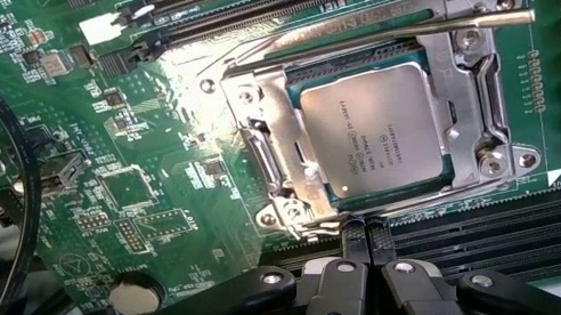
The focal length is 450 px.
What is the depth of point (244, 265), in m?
0.179
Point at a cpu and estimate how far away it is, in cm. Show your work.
Location: (384, 127)
Edge pixels: (312, 145), (435, 118)
Apparent size = √((435 − 312)² + (145 − 118)²) = 126 px
Actual size ≈ 4.0 cm
Depth = focal length × actual size / apparent size = 450 × 4.0 / 126 = 14.3 cm
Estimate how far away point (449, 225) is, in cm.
16.2
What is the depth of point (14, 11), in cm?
13.7
